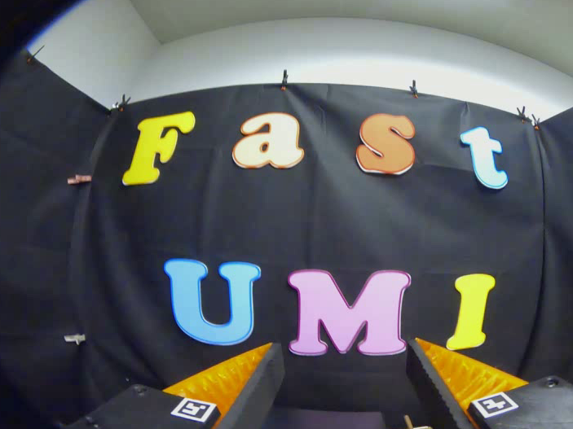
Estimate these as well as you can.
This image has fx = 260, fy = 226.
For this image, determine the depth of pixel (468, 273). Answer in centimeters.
63.3 cm
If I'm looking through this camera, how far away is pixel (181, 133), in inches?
32.2 in
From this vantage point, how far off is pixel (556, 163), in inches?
21.5 in
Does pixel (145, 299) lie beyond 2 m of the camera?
no
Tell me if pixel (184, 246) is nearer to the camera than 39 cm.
no
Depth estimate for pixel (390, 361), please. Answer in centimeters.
63.3 cm
